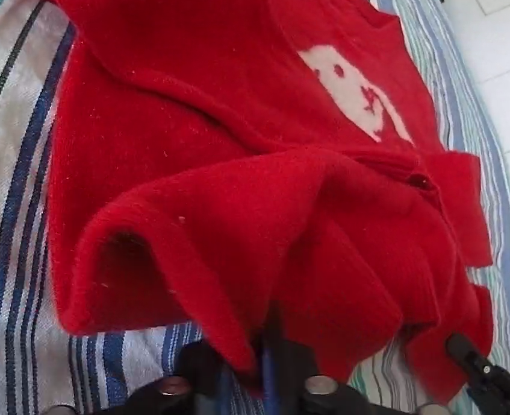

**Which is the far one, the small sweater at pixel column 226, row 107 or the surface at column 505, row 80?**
the surface at column 505, row 80

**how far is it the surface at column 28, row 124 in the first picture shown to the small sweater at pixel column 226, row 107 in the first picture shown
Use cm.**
8.1 centimeters

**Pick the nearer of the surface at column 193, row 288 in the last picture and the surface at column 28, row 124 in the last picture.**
the surface at column 193, row 288 in the last picture

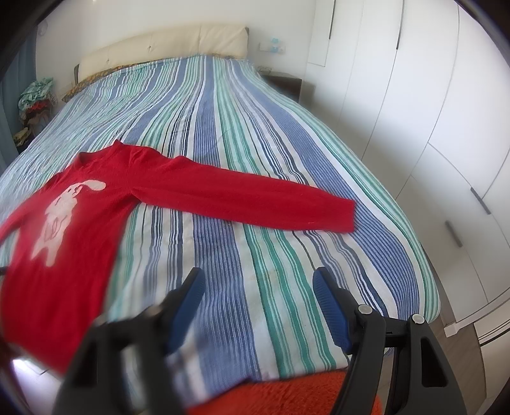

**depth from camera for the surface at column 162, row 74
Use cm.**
102.0 centimeters

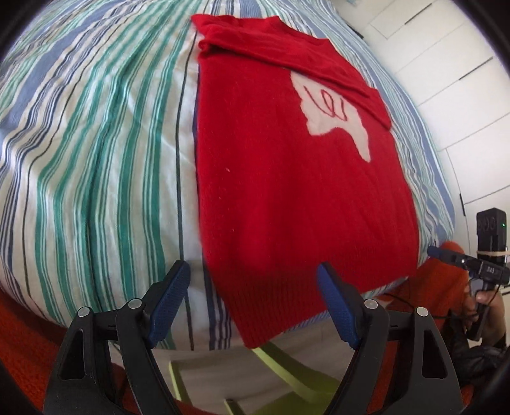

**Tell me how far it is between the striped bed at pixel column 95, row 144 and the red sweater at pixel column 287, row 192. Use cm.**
14.8 centimeters

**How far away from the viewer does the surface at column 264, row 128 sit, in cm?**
15.3 centimeters

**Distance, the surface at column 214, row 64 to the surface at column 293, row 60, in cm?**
11.9 centimeters

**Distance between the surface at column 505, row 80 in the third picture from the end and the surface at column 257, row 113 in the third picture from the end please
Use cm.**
166.0 centimeters

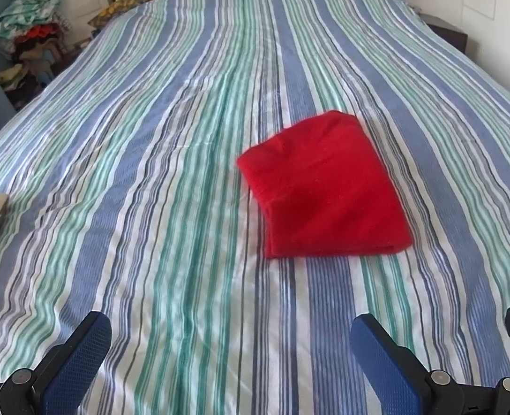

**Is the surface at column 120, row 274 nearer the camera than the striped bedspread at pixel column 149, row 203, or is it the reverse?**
the surface at column 120, row 274

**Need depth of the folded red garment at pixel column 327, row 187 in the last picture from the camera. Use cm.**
35.2 centimeters

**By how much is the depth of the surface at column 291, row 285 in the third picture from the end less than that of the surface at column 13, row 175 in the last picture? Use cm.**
31.2 centimeters

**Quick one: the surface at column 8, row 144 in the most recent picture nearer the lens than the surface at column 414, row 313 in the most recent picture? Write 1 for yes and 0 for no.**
0

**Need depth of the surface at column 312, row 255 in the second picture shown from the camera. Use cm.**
22.0 centimeters

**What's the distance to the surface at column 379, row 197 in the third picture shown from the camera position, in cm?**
20.2 centimeters

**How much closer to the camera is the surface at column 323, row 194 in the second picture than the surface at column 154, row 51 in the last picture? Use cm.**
63.0 centimeters

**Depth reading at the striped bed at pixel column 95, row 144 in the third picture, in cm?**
9.9 centimeters

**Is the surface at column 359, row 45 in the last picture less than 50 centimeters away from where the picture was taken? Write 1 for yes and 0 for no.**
0

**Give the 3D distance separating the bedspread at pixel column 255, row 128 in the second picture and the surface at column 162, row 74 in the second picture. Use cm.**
121.4 centimeters

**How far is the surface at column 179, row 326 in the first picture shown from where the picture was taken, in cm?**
12.7 centimeters

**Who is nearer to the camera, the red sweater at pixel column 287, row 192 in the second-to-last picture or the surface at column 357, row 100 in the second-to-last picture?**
the red sweater at pixel column 287, row 192 in the second-to-last picture

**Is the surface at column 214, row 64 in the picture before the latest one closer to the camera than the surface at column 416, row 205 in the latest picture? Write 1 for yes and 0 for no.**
1

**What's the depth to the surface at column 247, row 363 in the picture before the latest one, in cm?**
60.2 centimeters

